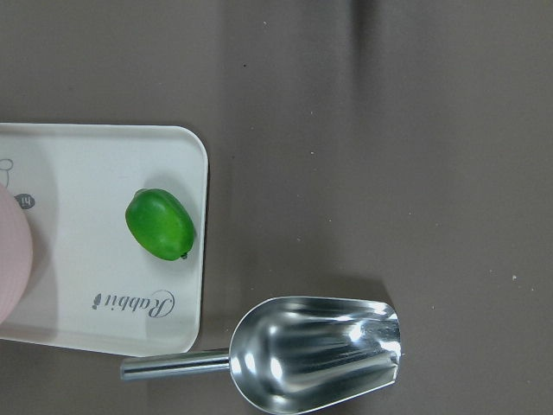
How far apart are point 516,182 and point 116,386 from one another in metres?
0.42

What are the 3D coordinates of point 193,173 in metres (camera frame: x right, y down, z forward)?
(-0.080, -0.032, 0.383)

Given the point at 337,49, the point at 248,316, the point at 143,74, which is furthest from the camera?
the point at 143,74

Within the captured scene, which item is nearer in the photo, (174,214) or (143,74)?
(174,214)

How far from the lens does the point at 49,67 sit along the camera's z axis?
41.2 cm

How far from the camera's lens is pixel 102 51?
402 millimetres

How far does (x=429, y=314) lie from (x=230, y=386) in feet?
0.64

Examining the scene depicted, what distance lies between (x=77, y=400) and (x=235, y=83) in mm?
356

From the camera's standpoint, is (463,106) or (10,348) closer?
(463,106)

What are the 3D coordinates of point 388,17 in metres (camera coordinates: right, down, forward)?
(0.099, -0.168, 0.355)

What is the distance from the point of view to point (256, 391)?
331 mm

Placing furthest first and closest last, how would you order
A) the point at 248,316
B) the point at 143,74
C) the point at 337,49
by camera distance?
the point at 143,74 → the point at 337,49 → the point at 248,316

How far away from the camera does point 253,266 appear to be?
0.38 m

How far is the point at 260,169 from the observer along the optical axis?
374 millimetres

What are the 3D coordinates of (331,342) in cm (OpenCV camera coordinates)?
(4.7, 12.0, 35.0)

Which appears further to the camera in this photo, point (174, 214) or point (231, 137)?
point (231, 137)

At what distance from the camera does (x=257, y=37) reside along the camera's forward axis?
375 millimetres

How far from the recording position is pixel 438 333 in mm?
348

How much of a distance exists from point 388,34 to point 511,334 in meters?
0.28

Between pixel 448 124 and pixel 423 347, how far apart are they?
19.6 cm

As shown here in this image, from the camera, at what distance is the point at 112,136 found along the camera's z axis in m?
0.40

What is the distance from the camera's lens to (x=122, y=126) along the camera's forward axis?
39.6 centimetres

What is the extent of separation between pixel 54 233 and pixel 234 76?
24.2cm
